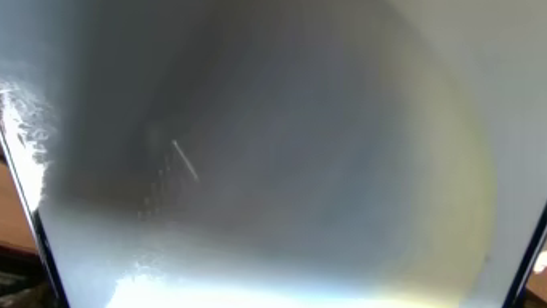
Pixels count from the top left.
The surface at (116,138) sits seven centimetres from the camera.
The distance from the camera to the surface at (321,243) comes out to eight centimetres.
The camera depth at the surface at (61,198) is seven centimetres.
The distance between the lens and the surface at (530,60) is six centimetres.
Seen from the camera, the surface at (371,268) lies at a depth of eight centimetres.
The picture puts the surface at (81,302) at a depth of nine centimetres.
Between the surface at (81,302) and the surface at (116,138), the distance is three centimetres.
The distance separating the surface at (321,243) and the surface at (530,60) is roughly four centimetres.
